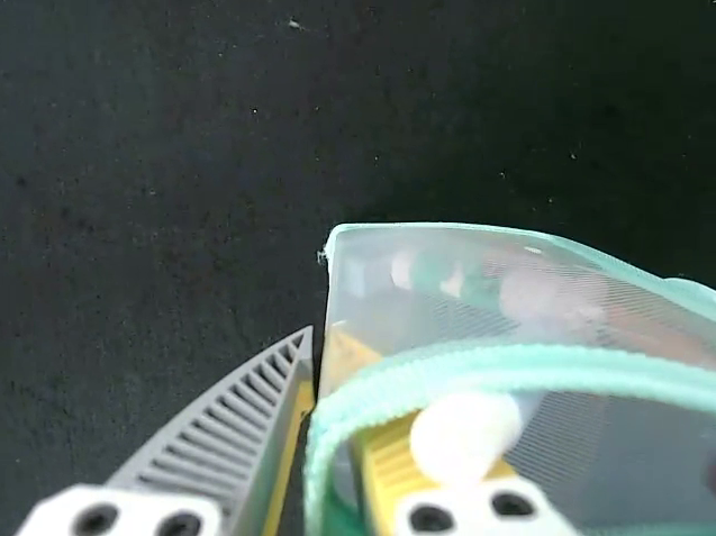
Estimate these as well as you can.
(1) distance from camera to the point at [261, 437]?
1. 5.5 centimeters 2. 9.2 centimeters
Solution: 2
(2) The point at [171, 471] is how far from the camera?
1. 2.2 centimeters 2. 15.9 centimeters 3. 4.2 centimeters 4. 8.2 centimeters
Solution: 4
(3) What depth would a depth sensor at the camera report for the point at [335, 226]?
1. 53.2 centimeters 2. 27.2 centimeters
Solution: 2
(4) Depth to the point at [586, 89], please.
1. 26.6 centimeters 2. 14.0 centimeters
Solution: 1
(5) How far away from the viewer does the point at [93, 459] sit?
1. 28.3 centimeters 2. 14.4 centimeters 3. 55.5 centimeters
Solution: 1
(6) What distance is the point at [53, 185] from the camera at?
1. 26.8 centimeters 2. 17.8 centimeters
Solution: 1
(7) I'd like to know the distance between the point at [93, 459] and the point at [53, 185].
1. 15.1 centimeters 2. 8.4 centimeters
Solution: 1
